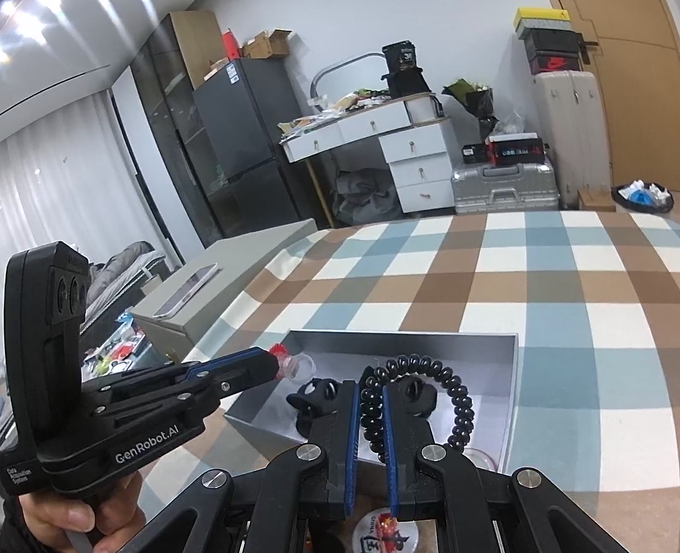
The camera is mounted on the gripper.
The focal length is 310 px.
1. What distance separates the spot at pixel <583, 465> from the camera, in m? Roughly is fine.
0.12 metres
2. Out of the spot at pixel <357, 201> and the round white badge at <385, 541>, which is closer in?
the round white badge at <385, 541>
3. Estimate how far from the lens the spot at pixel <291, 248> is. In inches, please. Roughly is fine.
23 inches
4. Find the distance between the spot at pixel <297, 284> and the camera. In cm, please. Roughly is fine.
50 centimetres
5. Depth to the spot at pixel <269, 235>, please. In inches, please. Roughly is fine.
27 inches
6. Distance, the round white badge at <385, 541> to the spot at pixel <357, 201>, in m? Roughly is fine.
1.96 metres
